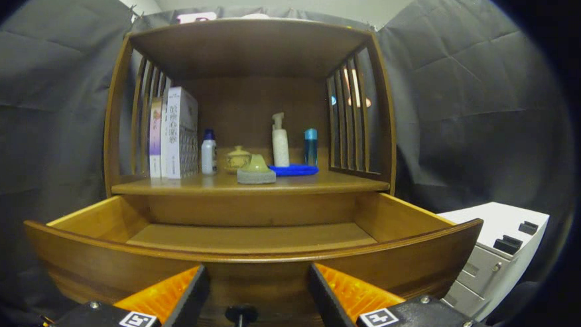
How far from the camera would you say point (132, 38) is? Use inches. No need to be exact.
Around 12 inches
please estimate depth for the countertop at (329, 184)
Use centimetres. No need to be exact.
Around 38 centimetres
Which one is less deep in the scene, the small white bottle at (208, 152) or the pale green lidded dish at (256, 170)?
The pale green lidded dish
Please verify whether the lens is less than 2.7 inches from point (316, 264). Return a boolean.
False
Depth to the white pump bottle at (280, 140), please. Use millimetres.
Around 607 millimetres
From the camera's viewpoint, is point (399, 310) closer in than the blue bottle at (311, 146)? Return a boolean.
True
